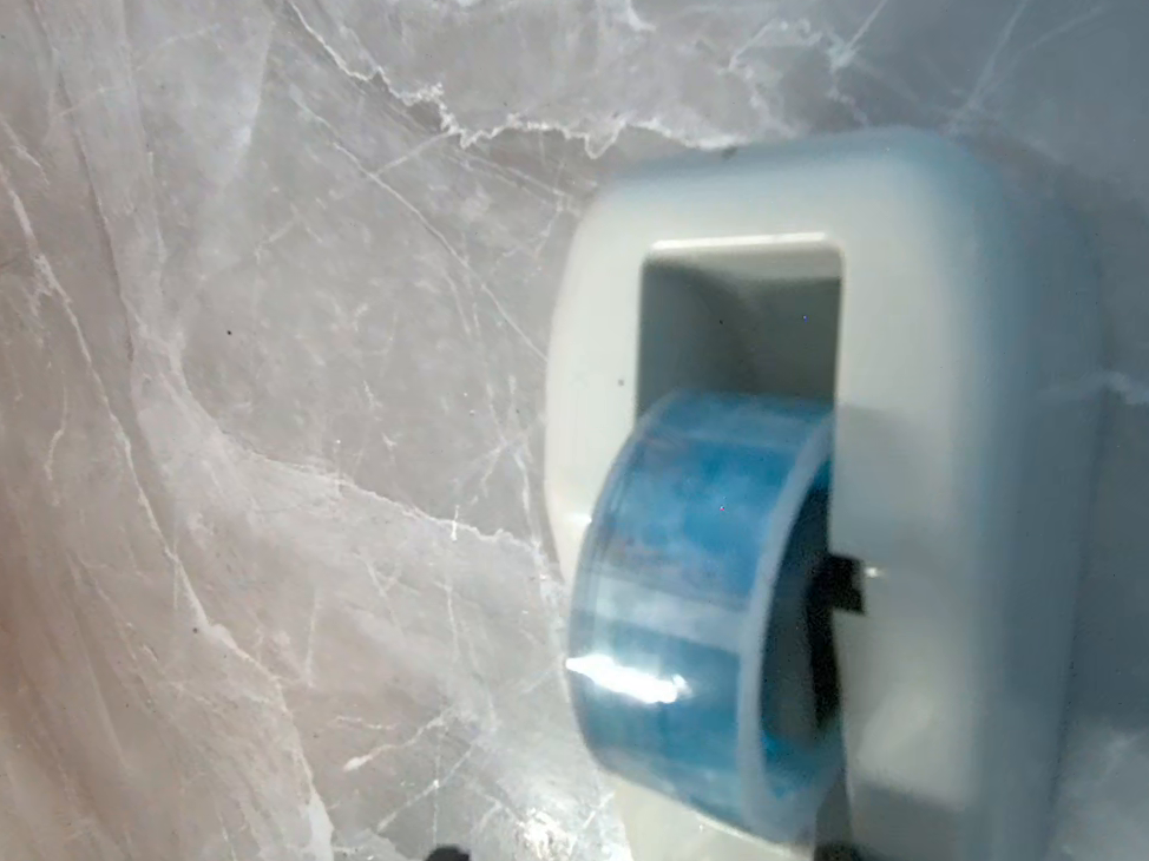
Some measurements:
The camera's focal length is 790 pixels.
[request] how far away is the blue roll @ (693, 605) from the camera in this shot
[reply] 7.5 cm.
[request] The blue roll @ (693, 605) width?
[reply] 2.6 cm.
